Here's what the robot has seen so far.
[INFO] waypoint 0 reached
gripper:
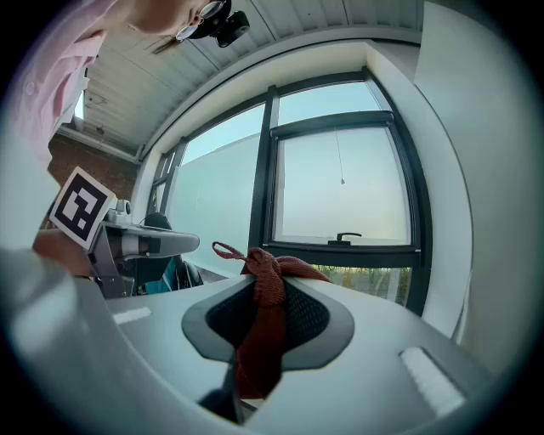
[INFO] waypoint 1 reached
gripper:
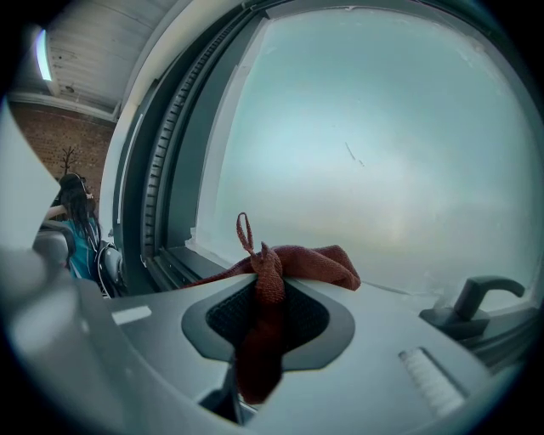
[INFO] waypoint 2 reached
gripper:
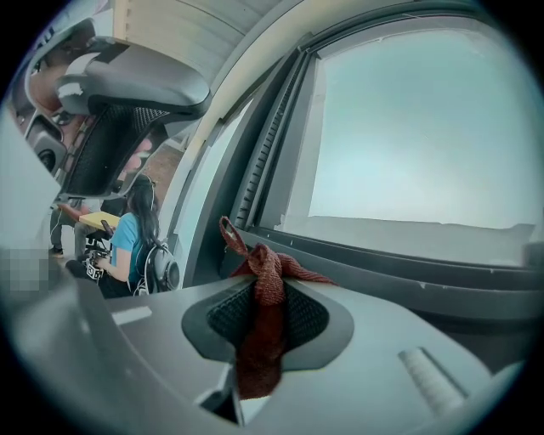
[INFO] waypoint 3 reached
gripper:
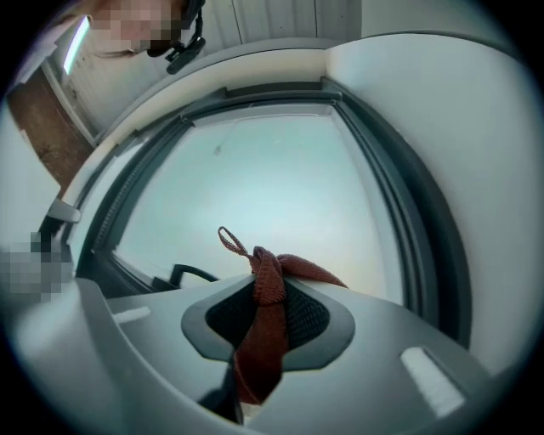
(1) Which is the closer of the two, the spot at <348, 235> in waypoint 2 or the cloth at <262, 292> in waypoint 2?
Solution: cloth at <262, 292> in waypoint 2
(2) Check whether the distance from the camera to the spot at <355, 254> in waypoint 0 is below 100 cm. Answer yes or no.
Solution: Yes
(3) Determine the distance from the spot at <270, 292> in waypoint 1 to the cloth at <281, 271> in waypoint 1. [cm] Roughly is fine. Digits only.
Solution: 2
